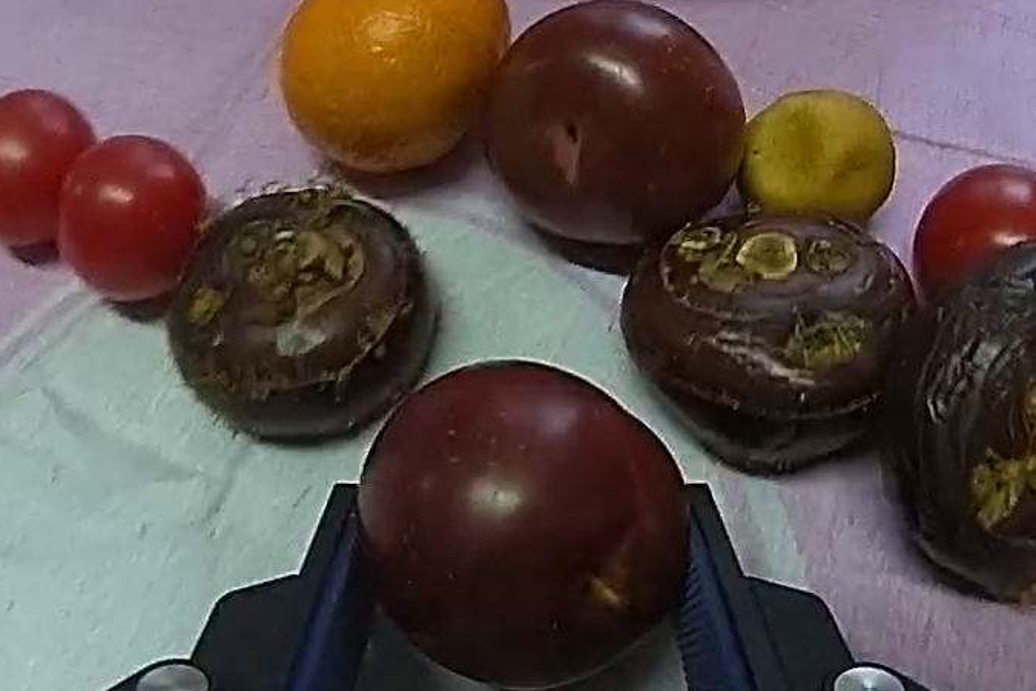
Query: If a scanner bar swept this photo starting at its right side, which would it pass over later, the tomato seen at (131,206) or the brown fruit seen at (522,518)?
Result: The tomato
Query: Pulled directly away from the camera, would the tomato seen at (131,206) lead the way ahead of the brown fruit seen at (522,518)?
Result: Yes
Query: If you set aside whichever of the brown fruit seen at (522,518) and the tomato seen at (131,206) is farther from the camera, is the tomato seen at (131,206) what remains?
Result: No
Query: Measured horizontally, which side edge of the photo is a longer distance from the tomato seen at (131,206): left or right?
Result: Right
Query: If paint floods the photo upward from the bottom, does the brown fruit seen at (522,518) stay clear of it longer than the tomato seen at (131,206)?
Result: No
